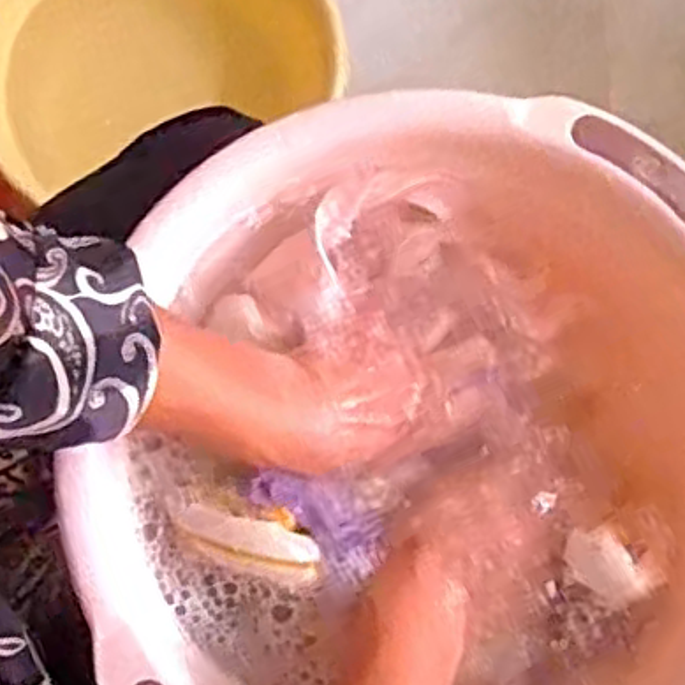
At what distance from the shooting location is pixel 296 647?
514mm

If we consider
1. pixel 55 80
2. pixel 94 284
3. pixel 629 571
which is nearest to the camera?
pixel 94 284

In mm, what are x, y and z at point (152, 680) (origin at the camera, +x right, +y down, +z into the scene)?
(-92, 162, 479)

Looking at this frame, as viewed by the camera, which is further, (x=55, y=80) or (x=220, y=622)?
(x=55, y=80)

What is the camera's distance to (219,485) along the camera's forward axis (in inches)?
20.67

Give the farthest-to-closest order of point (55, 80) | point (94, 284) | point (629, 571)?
point (55, 80), point (629, 571), point (94, 284)

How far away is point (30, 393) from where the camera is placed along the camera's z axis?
1.279 ft

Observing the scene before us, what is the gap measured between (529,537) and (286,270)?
19.5cm

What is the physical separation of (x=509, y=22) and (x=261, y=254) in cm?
76.3

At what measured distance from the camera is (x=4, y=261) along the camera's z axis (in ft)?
1.24

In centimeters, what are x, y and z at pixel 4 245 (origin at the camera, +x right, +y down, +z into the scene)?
(-13.1, -3.8, 38.1)

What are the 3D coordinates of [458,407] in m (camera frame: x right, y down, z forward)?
(0.064, 0.036, 0.550)

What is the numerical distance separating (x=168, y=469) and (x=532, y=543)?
0.20 m

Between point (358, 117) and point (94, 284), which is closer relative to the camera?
point (94, 284)

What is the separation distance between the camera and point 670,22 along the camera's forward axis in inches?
47.51

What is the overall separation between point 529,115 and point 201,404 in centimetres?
23.5

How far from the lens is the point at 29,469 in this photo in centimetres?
53.9

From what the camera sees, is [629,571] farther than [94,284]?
Yes

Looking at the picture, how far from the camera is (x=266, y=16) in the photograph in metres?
1.02

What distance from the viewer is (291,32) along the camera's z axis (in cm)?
102.3

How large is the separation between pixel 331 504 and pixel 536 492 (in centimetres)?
10.9

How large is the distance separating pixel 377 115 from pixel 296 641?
0.920ft

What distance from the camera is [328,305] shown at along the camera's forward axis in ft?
1.79
